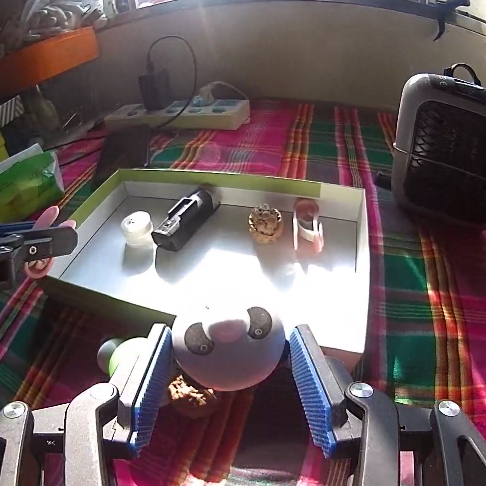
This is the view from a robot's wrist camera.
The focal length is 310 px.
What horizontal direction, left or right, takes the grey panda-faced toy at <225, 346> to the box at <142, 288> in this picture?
Left.
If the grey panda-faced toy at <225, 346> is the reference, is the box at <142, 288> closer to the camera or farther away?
Farther.
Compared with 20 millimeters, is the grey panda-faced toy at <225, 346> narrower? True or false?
False.
